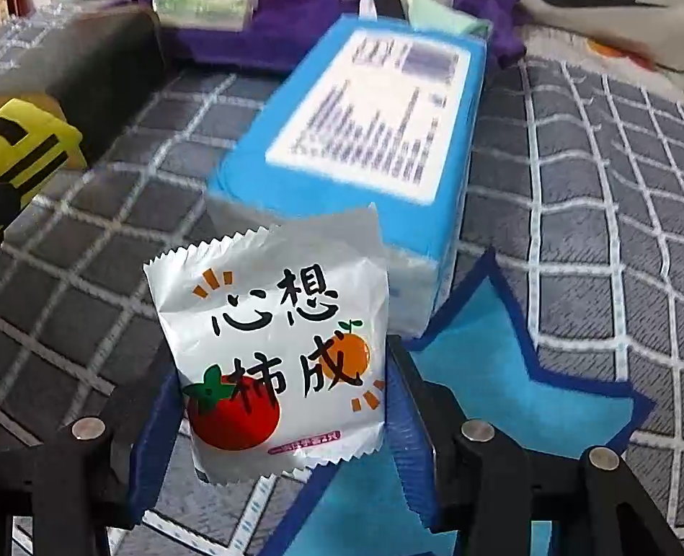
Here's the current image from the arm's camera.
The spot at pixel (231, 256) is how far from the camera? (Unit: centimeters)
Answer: About 10.2 centimeters
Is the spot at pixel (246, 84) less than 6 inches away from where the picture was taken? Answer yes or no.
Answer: No
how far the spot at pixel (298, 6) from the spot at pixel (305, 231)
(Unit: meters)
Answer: About 0.348 meters
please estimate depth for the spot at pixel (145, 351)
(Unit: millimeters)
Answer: About 172 millimeters
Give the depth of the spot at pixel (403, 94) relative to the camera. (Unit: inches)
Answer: About 7.0 inches
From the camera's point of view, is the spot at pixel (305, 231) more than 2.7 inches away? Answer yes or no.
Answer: Yes
